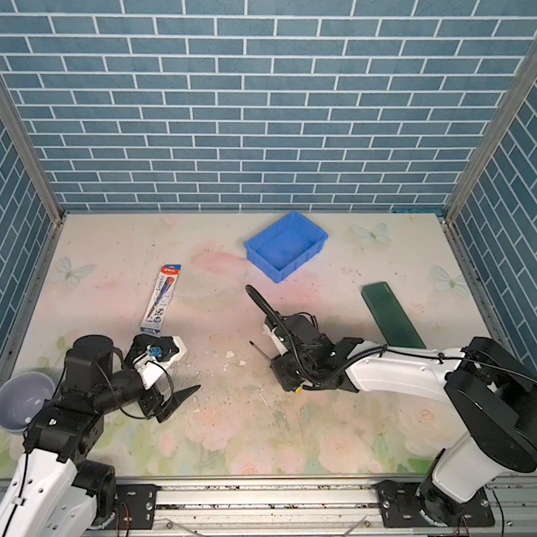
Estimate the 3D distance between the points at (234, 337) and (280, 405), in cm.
18.6
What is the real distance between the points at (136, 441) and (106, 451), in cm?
6.1
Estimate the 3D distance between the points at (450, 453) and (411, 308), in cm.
46.6
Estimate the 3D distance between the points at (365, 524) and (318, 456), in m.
0.132
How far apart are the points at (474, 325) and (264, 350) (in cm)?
52.3
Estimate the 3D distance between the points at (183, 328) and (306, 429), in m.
0.355
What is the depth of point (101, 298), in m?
1.050
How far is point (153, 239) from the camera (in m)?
1.173
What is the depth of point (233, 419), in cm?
85.9
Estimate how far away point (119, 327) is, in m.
0.993
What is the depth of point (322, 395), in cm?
89.5
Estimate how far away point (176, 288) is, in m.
1.058
